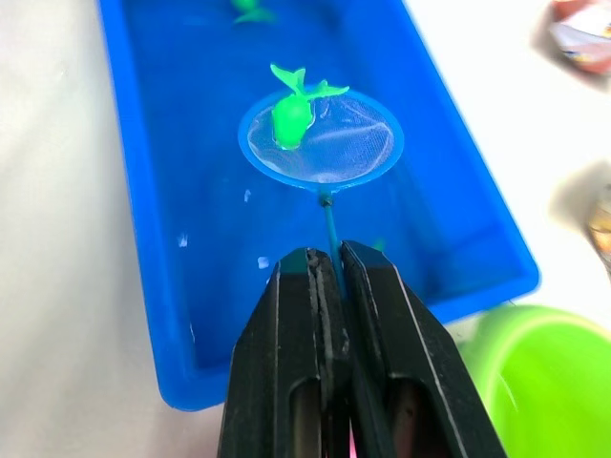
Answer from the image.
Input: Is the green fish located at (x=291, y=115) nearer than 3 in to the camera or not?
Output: No.
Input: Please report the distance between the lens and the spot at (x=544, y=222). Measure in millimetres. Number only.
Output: 316
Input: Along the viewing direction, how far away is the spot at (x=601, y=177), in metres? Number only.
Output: 0.361
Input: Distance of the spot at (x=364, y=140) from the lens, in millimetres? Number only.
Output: 183
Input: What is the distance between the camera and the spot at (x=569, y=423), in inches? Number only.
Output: 7.6
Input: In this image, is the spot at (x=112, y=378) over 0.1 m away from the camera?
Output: Yes.
